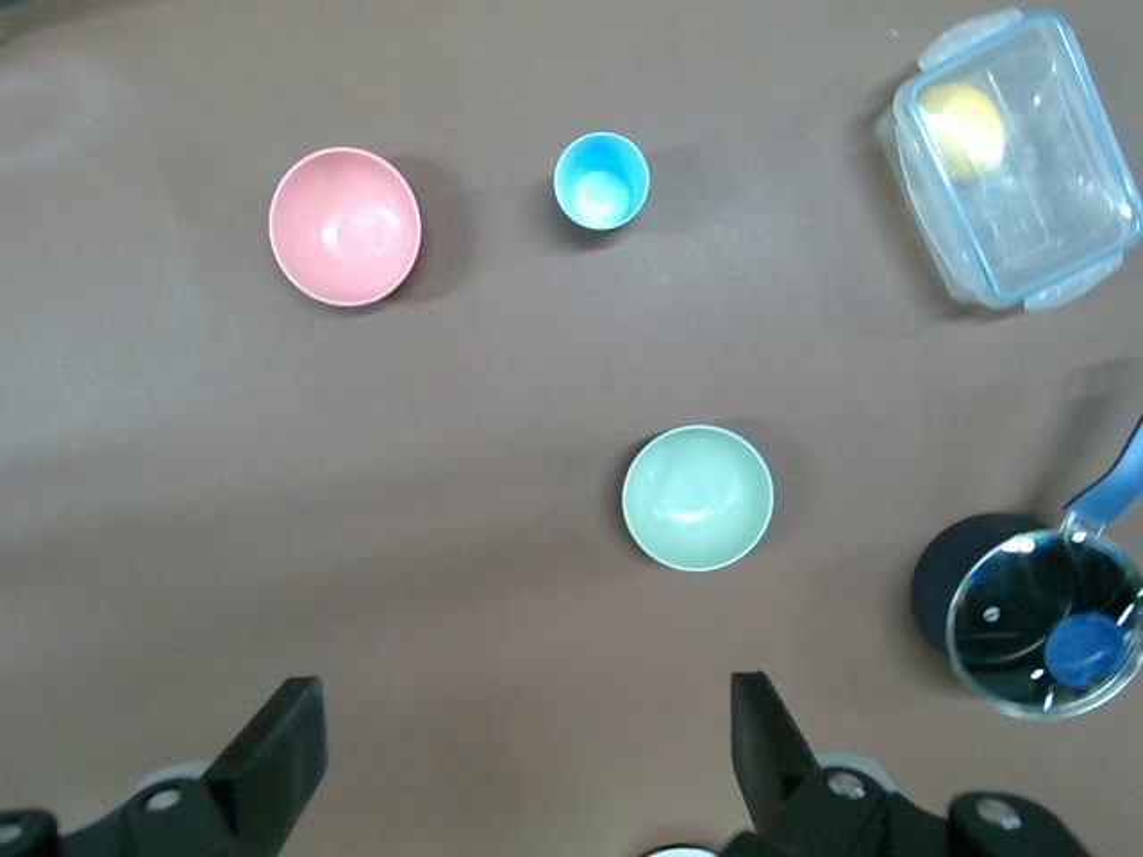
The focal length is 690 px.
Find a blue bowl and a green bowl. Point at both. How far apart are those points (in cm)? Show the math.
Blue bowl: at (600, 183), depth: about 62.3 cm
Green bowl: at (697, 486), depth: about 66.5 cm
Offset across the image: about 29.3 cm
Depth offset = 66.5 - 62.3 = 4.2 cm
Total distance = sqrt(offset across the image^2 + depth offset^2) = sqrt(29.3^2 + 4.2^2) = 29.6 cm
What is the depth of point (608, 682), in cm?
70.6
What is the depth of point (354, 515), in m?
0.691
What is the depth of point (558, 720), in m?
0.714
